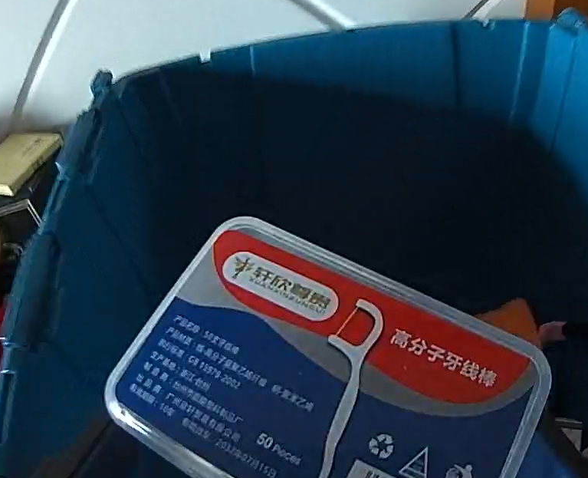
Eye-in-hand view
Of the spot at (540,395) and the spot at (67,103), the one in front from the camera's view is the spot at (540,395).
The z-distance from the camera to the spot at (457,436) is 8.0 cm.
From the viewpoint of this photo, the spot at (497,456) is 7.7 cm away.
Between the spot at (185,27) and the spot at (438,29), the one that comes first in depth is the spot at (438,29).
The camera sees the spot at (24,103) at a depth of 53.1 cm.
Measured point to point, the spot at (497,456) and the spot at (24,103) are 63.9 cm apart.
